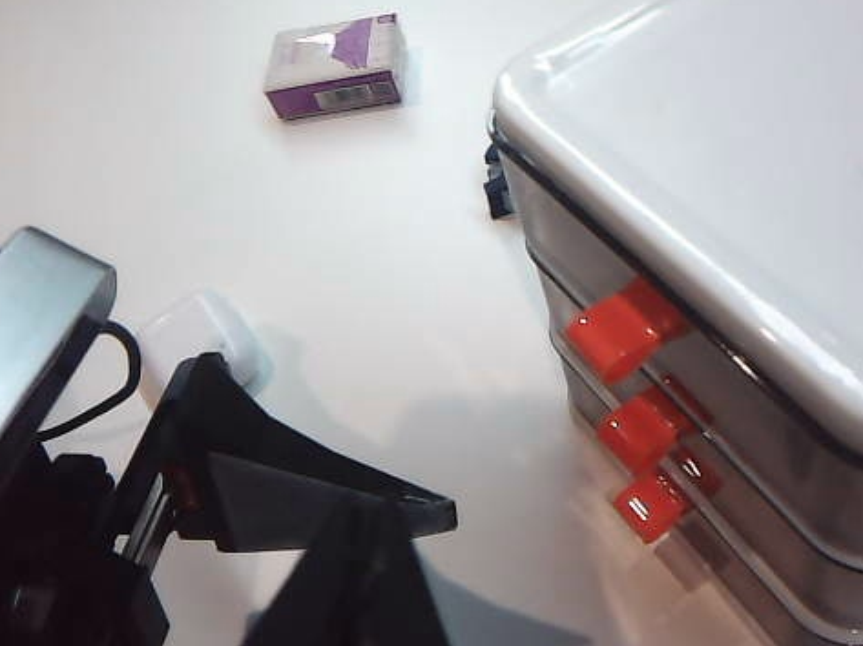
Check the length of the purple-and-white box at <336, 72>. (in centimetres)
Roughly 8.0 centimetres.
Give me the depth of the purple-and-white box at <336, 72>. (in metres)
Roughly 0.463 metres.
